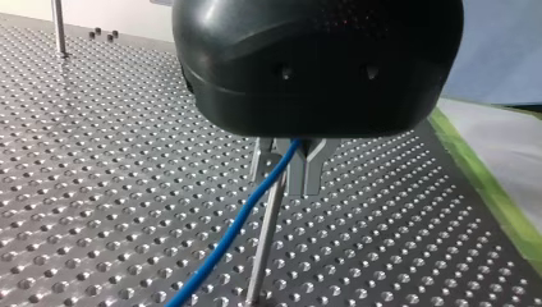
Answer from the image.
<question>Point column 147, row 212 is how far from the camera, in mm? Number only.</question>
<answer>315</answer>
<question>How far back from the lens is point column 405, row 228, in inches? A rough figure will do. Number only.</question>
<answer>14</answer>
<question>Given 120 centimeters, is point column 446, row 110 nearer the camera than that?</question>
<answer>Yes</answer>
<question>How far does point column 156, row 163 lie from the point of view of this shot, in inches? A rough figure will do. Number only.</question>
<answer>15</answer>
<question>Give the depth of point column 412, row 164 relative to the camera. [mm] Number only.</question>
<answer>479</answer>
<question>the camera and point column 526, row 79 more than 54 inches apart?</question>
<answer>No</answer>
